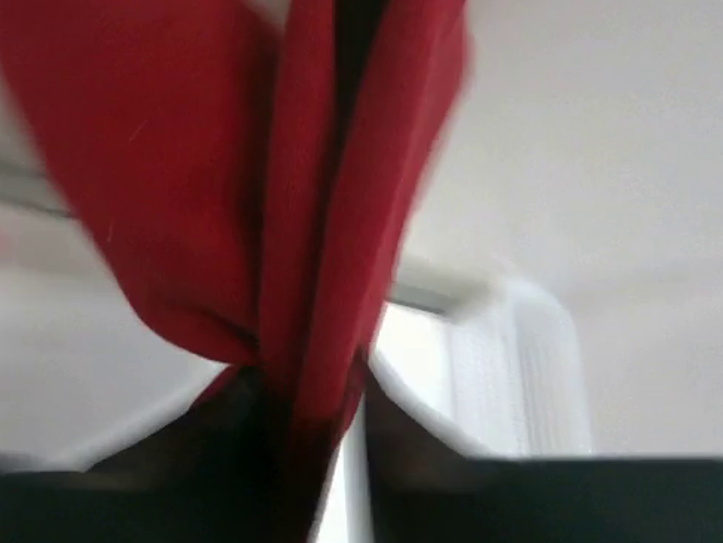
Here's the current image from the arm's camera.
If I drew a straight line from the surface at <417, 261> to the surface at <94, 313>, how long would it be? 36.9 cm
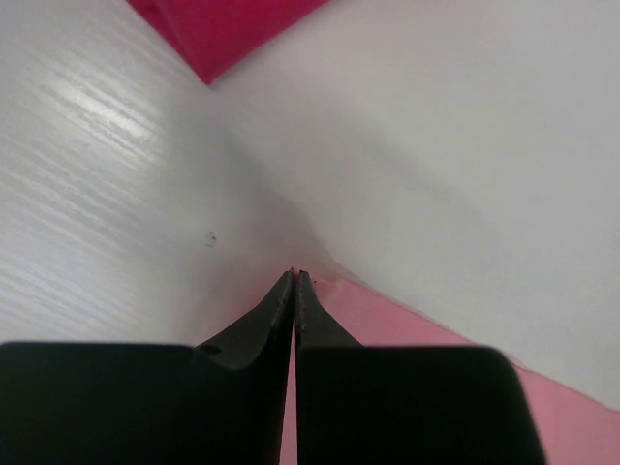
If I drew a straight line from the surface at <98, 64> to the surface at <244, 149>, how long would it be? 6.4 cm
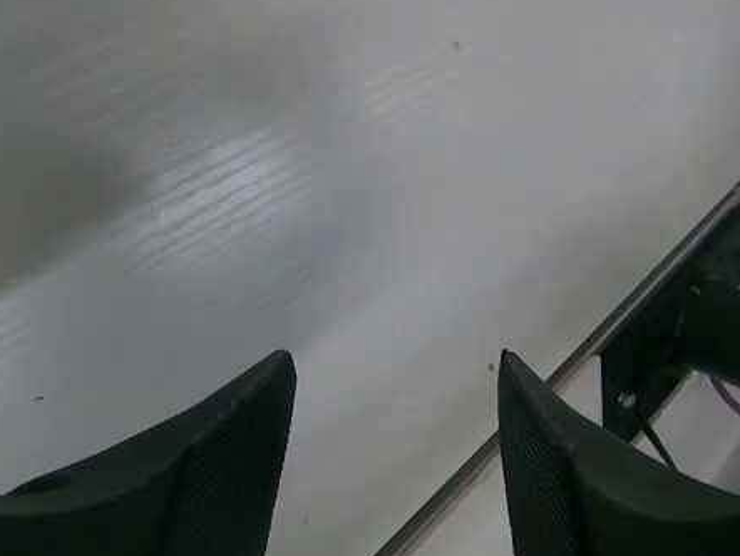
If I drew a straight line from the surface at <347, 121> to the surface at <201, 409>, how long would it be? 12.9 cm
